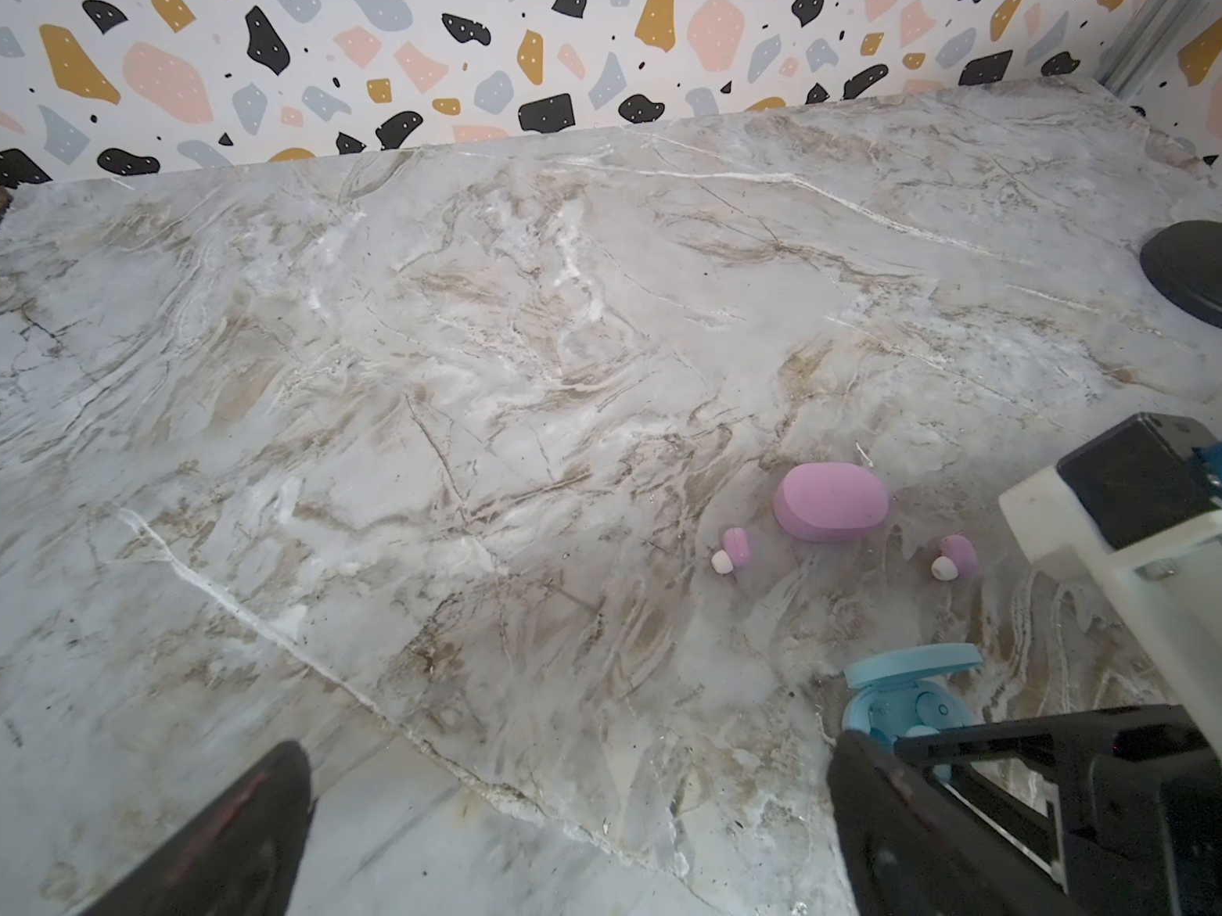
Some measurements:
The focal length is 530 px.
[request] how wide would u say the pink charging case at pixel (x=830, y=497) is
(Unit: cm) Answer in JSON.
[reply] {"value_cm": 4.3}
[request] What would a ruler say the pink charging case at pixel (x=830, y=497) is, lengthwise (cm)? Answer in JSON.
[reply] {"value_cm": 6.4}
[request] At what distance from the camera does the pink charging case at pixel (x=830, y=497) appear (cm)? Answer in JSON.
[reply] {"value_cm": 29.8}
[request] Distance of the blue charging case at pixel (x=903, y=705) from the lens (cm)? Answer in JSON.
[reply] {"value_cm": 25.2}
